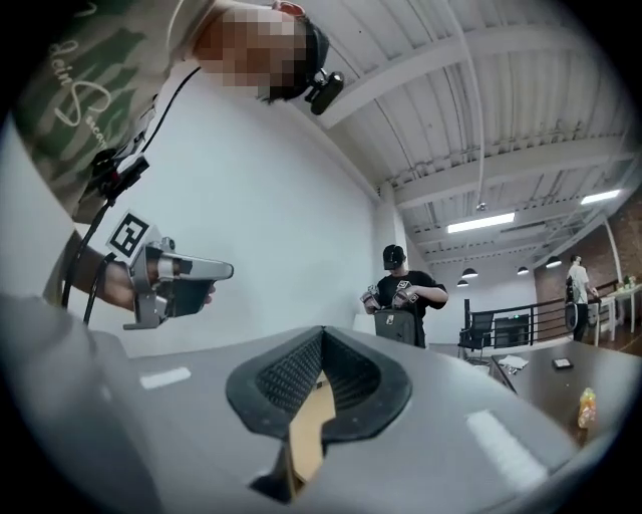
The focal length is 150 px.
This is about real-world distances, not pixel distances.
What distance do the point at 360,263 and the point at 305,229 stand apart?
756 millimetres

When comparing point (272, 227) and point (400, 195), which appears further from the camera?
point (400, 195)

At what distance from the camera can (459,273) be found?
404.7 centimetres

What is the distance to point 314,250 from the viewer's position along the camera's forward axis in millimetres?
1060

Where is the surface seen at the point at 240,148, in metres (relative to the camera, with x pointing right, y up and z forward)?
(-0.484, 0.629, 0.720)

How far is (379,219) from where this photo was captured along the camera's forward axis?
1.991 meters

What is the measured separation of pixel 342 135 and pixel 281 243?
4.986ft

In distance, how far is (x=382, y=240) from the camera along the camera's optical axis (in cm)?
186.4

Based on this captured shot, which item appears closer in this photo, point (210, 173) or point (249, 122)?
point (210, 173)

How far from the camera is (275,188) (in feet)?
2.895

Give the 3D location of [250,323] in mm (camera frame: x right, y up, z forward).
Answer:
(-350, -334, 658)

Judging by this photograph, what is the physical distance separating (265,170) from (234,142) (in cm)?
25.5

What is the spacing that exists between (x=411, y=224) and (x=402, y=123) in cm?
243.6

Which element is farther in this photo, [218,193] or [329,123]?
[329,123]

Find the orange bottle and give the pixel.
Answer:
(587, 408)

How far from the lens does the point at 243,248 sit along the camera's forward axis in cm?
69.5

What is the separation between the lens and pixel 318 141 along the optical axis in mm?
1248

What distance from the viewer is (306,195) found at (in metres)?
1.082
